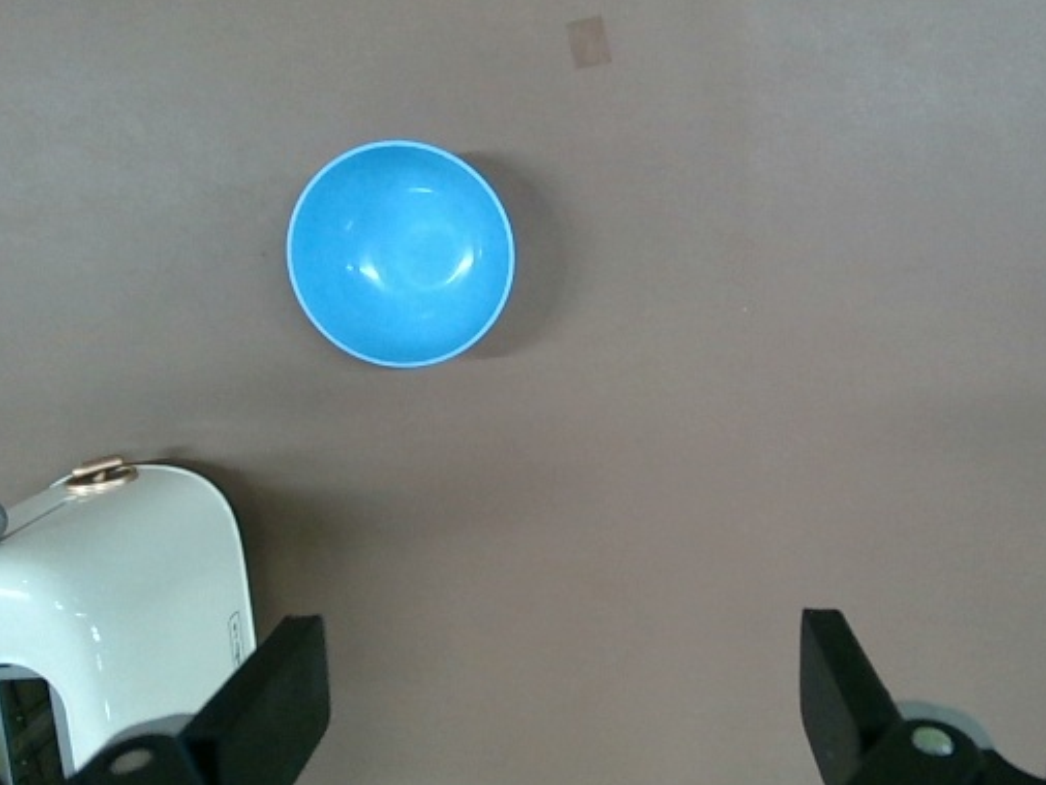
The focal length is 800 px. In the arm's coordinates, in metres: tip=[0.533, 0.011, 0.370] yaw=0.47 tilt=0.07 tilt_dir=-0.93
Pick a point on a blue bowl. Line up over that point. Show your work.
Blue bowl: pixel (397, 244)
Where the gripper would land: (596, 329)
Gap right in the image ≈ -0.128 m
Gap up in the image ≈ 0.059 m
Image right, in the arm's axes = (cos(yaw), sin(yaw)) = (cos(0.47), sin(0.47)) = (0.892, 0.453)
Image up, in the arm's axes = (-sin(yaw), cos(yaw)) = (-0.453, 0.892)
Move = gap right × image right + gap up × image up = -0.128 × (0.892, 0.453) + 0.059 × (-0.453, 0.892) = (-0.141, -0.005) m
Target = tip + move = (0.533, 0.011) + (-0.141, -0.005) = (0.392, 0.006) m
Distance to move = √((-0.141)² + (-0.005)²) = 0.141 m
Lined up before moving (within 0.02 m)? 0.141 ≥ 0.02, so no
